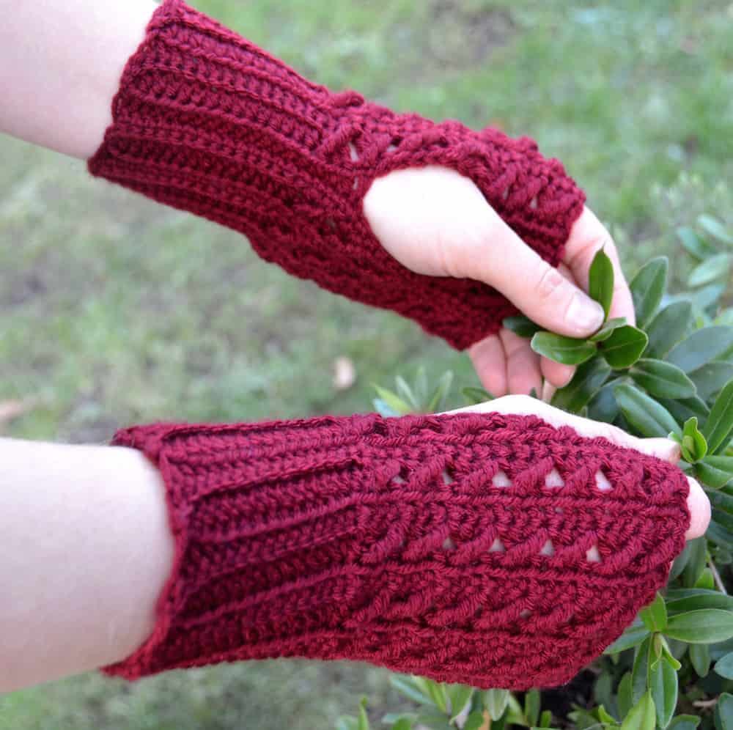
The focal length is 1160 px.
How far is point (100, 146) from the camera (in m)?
0.511
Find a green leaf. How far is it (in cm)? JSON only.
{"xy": [649, 289], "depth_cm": 49.2}
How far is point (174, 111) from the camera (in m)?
0.496
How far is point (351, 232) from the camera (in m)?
0.510
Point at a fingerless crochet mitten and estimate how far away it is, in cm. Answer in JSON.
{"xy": [408, 545], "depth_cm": 41.0}
